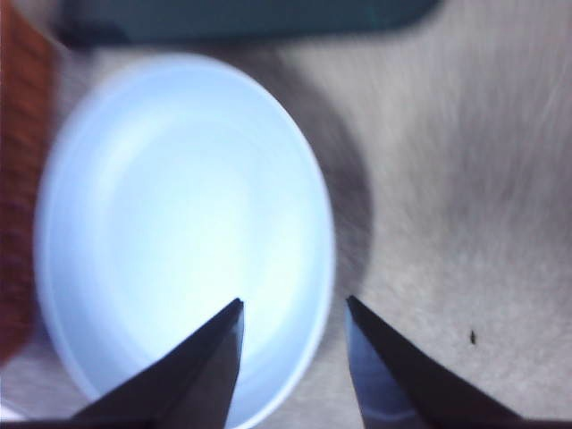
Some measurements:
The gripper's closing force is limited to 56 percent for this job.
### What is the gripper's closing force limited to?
The closing force is limited to 56 percent.

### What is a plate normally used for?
A plate is normally used for holding or serving food.

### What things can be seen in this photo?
A pale blue dish, two dark gripper fingers, a dark object at the top, a reddish-brown object at the left, and a grey-brown surface

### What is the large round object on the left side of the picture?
A pale blue plate or dish

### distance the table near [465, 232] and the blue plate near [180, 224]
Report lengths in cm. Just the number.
15.4

